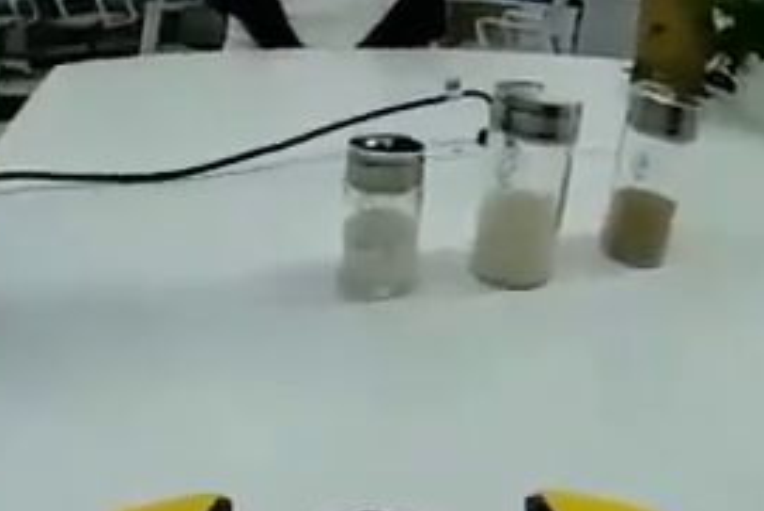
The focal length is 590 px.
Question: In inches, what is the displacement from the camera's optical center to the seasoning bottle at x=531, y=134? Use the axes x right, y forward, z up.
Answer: (3.3, 13.0, 2.4)

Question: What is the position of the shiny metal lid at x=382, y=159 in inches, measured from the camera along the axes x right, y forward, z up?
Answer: (-0.1, 12.5, 1.7)

